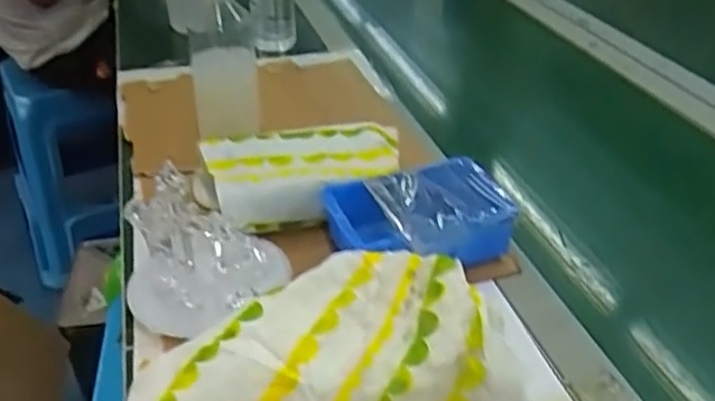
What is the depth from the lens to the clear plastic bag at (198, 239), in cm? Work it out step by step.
Edges: (155, 177), (287, 283)
True span across the view ≈ 13.1 cm
Apparent span = √((287 - 155)² + (283 - 177)²) = 169 px
Focal length ≈ 700 px
Depth = focal length · true span / apparent span = 700 · 13.1 / 169 = 54.3 cm
